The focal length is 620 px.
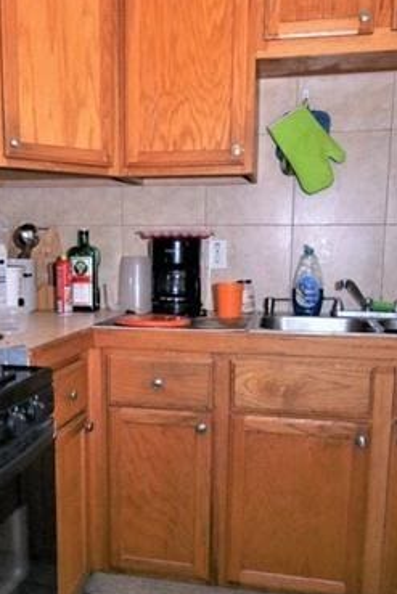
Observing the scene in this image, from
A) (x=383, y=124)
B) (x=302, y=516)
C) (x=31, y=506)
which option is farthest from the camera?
(x=383, y=124)

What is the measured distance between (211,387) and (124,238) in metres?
0.78

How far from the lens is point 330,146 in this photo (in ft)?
7.10

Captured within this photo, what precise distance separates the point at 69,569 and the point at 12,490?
685 millimetres

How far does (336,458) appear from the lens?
69.3 inches

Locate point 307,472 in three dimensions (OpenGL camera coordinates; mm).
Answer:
(315, -513, -1773)

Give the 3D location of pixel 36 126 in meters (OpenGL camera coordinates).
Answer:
(-0.49, 0.51, -1.86)

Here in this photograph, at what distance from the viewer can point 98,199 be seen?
2341 mm

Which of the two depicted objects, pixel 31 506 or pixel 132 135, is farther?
pixel 132 135

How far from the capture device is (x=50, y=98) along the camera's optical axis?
6.19ft

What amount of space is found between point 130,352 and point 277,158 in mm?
895

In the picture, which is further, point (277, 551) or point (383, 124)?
point (383, 124)

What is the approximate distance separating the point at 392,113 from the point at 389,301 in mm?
630

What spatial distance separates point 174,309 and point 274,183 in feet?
1.86

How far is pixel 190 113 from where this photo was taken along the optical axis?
2.00 metres

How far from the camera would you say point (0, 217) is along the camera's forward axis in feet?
7.69

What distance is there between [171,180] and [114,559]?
1.32 metres

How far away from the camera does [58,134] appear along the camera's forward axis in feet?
6.25

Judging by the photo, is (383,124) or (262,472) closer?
(262,472)

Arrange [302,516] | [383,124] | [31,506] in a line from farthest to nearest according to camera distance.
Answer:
1. [383,124]
2. [302,516]
3. [31,506]

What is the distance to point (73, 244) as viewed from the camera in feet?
7.73

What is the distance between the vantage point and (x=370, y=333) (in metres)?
1.85

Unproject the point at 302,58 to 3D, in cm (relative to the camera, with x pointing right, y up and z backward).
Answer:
(32, 73, -199)
